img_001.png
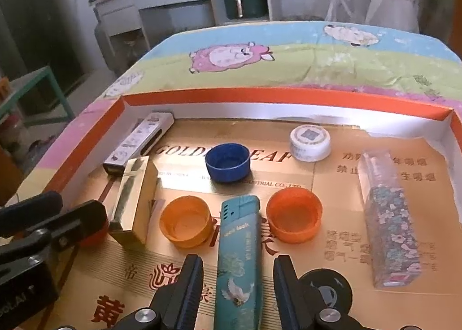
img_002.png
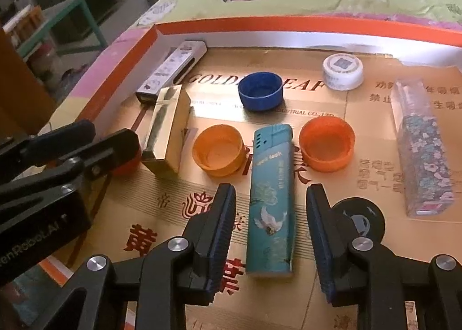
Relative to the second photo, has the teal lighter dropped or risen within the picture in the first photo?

dropped

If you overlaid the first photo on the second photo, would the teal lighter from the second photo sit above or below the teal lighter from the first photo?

above

